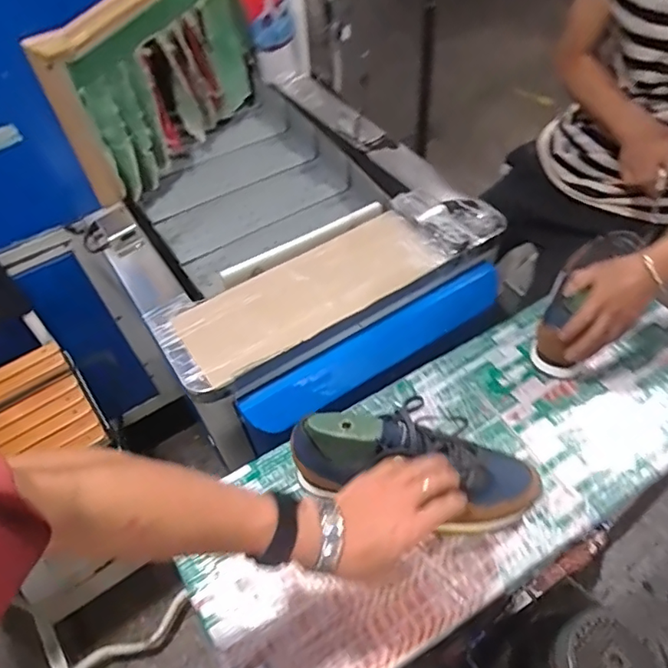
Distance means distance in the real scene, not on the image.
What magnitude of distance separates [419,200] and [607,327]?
394mm

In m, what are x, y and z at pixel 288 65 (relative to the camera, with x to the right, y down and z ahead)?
(-0.108, -0.646, 1.359)

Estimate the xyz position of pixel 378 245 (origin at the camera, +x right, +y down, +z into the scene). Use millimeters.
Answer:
(76, -146, 920)

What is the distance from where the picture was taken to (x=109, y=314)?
1.218 metres

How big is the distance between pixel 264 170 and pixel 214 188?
0.116 m

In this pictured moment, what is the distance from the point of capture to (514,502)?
636 millimetres

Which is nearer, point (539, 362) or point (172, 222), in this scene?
point (539, 362)

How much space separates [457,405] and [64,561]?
920mm

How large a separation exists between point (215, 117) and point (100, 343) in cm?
58.9

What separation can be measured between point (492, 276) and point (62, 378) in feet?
2.695

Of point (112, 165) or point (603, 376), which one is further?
point (112, 165)

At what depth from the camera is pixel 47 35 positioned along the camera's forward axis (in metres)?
0.845

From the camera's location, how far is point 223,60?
1.232m

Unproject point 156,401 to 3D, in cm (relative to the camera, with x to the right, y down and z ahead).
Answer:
(-48.1, 18.7, 145.1)

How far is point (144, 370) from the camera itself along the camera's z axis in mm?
1371

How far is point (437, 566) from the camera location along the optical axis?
64.0cm

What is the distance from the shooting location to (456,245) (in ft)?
2.854

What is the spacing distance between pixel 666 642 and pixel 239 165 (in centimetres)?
144.3

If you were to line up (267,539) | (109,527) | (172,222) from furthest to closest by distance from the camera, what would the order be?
(172,222), (267,539), (109,527)

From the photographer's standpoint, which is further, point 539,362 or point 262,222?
point 262,222

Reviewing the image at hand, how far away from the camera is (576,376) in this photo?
80.0 cm

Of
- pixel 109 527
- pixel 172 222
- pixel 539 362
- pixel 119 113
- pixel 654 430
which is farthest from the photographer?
pixel 172 222

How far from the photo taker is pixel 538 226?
114.0 cm
